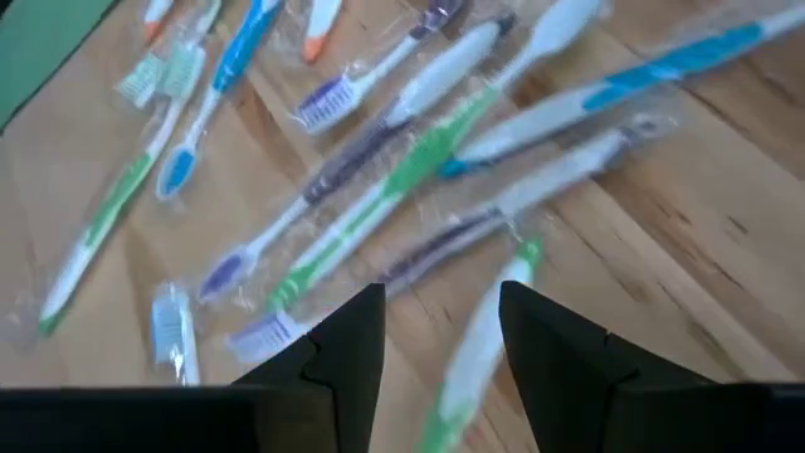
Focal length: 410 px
- quick one: wrist camera frame, up or down for the fingers to point at the green toothbrush at (468,346)
= down
